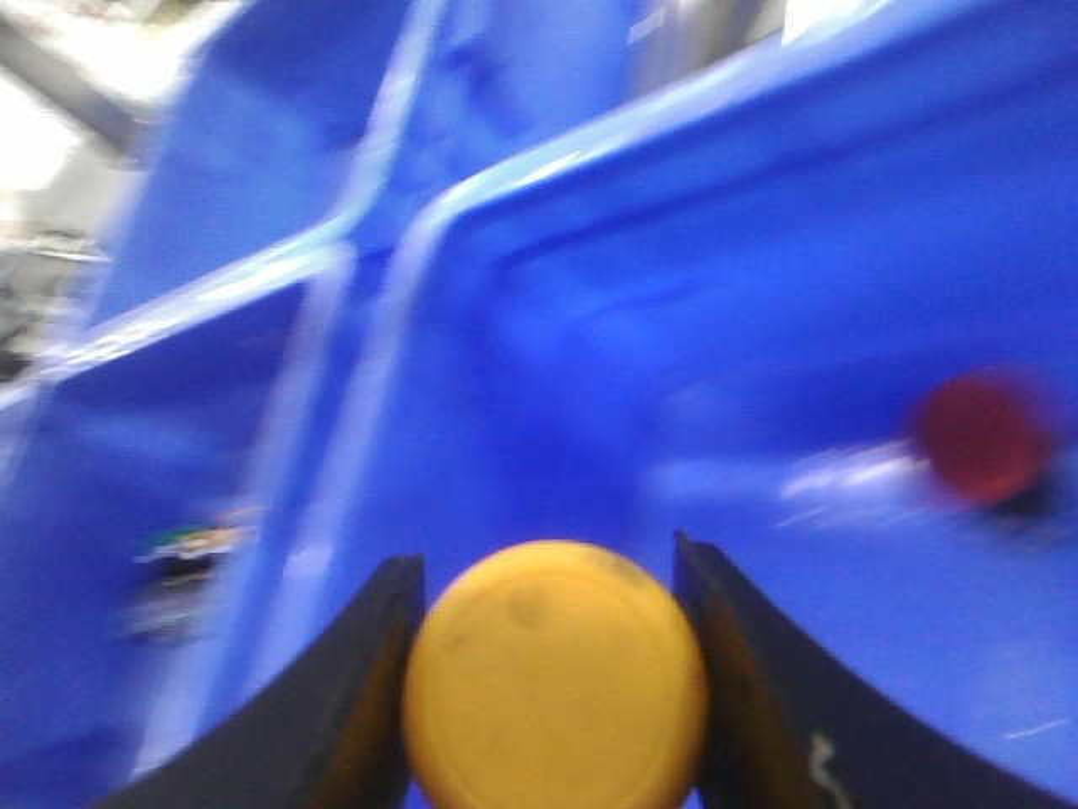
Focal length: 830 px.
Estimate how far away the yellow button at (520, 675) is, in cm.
9.7
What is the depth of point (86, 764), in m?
0.636
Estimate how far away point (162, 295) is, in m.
0.702
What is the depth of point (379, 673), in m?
0.088
